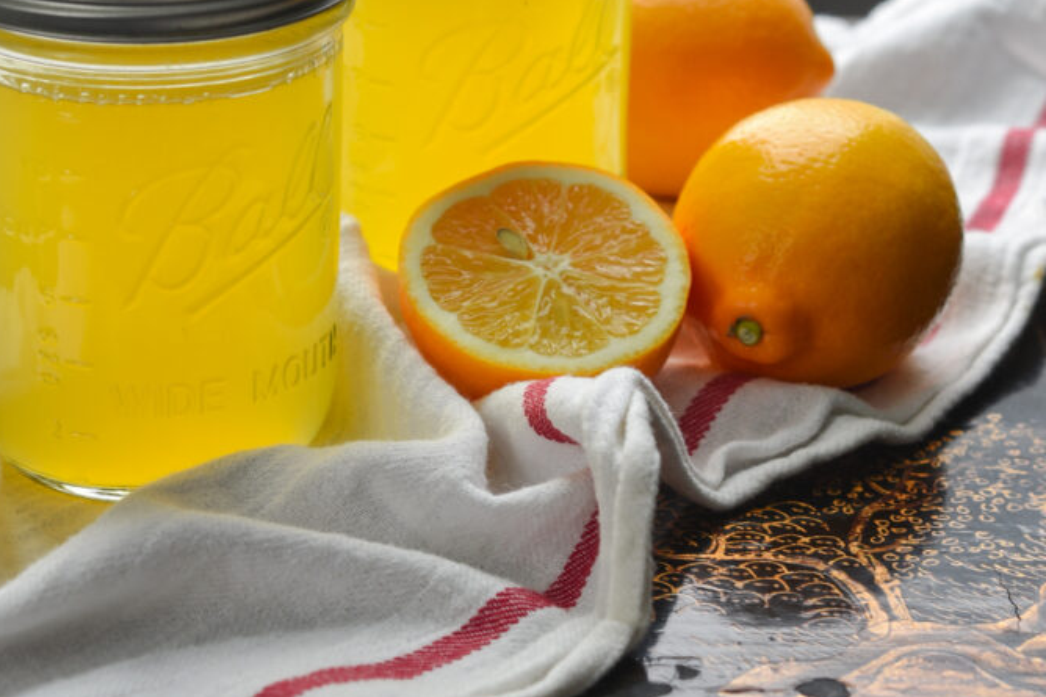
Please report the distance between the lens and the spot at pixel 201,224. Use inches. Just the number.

24.1

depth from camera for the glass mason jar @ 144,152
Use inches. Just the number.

23.8

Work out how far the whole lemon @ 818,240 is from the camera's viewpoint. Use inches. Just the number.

26.8

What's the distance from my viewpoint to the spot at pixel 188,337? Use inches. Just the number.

24.6

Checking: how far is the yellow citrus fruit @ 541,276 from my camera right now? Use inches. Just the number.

27.0

